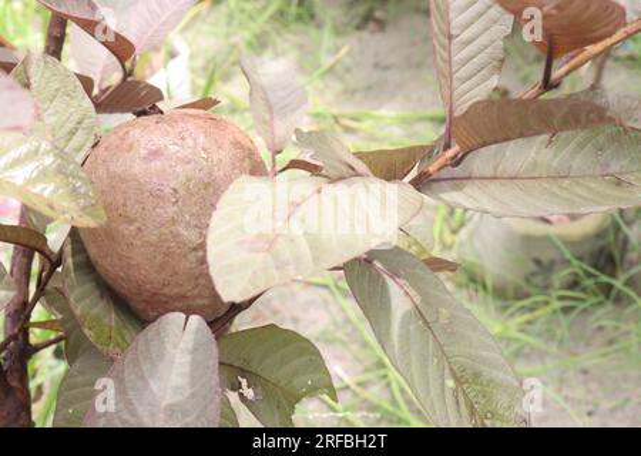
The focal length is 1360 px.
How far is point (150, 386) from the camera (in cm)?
50.6
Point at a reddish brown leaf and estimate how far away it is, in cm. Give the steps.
Pixel: (524, 120)
Endpoints: (452, 128), (608, 111)
Apparent span = √((608 - 452)² + (128 - 111)²) = 157 px
Physical span ≈ 6.1 cm
Depth = focal length · physical span / apparent span = 1360 · 6.1 / 157 = 52.8 cm
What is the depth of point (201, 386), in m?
0.501
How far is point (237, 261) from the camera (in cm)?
47.5
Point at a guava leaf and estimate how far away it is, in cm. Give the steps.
Pixel: (298, 228)
Endpoints: (210, 254), (420, 197)
Apparent span = √((420 - 210)² + (254 - 197)²) = 218 px
Physical span ≈ 7.9 cm
Depth = focal length · physical span / apparent span = 1360 · 7.9 / 218 = 49.3 cm
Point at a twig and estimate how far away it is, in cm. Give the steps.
Pixel: (231, 315)
Endpoints: (211, 331), (261, 294)
Apparent span = √((261 - 211)² + (331 - 294)²) = 62 px
Physical span ≈ 2.7 cm
Depth = focal length · physical span / apparent span = 1360 · 2.7 / 62 = 59.2 cm
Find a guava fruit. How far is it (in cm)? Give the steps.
Pixel: (164, 207)
Endpoints: (143, 318), (184, 110)
Apparent span = √((184 - 143)² + (318 - 110)²) = 212 px
Physical span ≈ 8.6 cm
Depth = focal length · physical span / apparent span = 1360 · 8.6 / 212 = 55.2 cm
